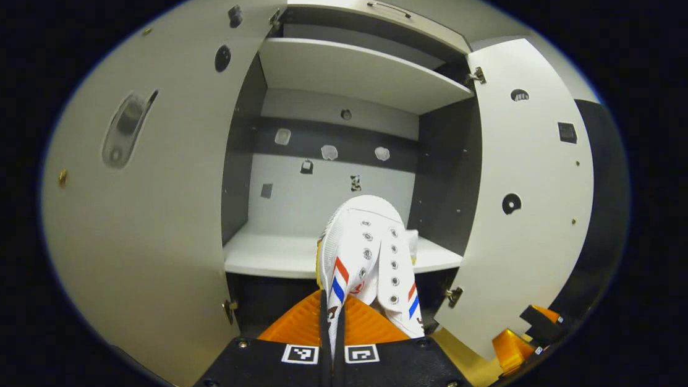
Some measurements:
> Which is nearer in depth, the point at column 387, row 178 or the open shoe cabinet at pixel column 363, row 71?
The open shoe cabinet at pixel column 363, row 71.
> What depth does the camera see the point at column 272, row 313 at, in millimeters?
338 mm.
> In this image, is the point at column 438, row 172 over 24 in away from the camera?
No.
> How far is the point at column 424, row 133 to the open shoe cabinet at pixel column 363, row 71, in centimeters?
28.2 cm.
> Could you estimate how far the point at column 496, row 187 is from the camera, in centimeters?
28.9 cm.
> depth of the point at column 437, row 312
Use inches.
13.5 in.
